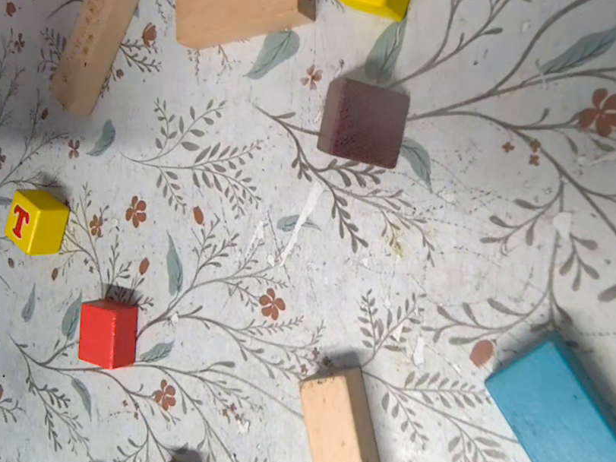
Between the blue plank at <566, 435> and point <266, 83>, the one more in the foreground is the blue plank at <566, 435>.
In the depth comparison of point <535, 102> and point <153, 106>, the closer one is point <535, 102>.
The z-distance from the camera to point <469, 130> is 19.3 cm.
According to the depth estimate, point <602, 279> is 16.8 cm from the camera.
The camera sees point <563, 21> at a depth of 17.2 cm.
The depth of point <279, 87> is 24.6 cm.
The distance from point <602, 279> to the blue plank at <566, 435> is 5.1 cm.
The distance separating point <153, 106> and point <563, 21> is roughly 21.6 cm.
